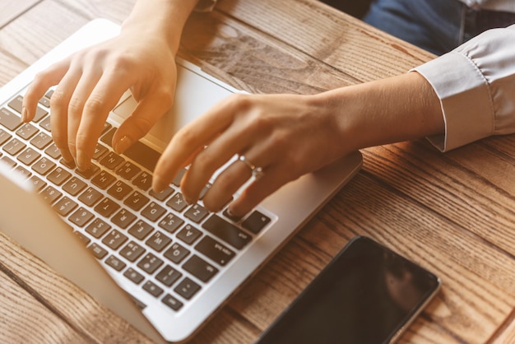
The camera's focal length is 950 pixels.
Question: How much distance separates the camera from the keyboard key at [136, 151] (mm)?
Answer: 838 millimetres

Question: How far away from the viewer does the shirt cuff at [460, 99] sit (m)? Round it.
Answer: 0.83 metres

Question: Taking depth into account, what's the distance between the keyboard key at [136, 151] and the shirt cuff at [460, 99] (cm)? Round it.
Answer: 29 centimetres

